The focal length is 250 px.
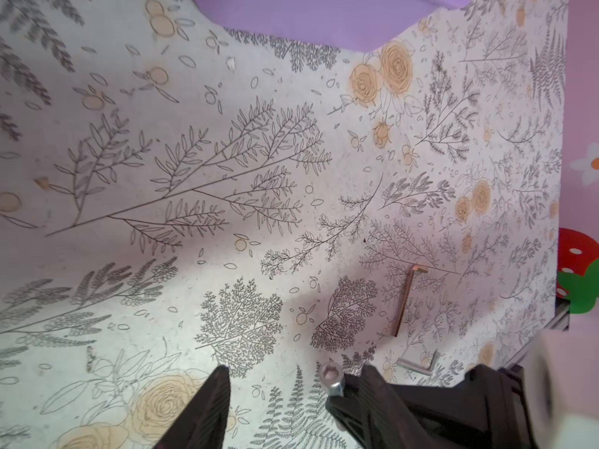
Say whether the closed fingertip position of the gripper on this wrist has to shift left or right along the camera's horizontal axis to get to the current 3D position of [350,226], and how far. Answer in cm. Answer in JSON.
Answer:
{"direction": "right", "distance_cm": 4.4}

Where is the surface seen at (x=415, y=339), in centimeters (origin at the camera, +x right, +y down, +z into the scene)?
(12.1, 11.3, 26.1)

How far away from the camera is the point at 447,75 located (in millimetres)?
257

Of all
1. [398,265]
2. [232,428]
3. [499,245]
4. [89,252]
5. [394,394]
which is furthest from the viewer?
[499,245]

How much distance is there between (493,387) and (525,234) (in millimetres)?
329

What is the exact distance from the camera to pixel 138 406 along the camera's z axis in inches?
5.47

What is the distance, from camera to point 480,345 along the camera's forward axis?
1.084 feet

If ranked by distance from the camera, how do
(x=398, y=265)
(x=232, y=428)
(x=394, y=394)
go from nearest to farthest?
(x=394, y=394) < (x=232, y=428) < (x=398, y=265)

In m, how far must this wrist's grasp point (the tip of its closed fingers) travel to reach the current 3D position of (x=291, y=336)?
0.097

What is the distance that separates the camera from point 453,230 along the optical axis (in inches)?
11.06

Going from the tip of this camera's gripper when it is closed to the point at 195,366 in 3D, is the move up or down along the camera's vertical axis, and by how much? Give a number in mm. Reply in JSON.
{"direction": "down", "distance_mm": 28}

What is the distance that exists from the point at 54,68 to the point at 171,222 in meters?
0.081

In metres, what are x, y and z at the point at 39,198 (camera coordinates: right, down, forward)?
(-0.120, -0.011, 0.115)

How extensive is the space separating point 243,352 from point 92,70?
16.9 centimetres

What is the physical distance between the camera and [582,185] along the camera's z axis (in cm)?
44.5

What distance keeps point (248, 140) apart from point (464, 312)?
0.311 metres

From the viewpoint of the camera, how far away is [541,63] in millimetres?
354

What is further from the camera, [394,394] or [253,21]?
[253,21]

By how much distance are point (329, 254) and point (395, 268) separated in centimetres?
8.0

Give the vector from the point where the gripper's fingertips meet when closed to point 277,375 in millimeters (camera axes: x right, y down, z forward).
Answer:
(-14, 50, 91)

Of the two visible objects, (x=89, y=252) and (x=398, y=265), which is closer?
(x=89, y=252)

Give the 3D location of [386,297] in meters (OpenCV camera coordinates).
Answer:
(0.082, 0.064, 0.235)

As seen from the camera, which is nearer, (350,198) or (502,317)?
(350,198)

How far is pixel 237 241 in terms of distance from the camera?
162 mm

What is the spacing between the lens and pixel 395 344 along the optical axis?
245mm

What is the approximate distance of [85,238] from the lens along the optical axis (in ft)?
0.407

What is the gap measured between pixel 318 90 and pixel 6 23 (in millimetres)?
157
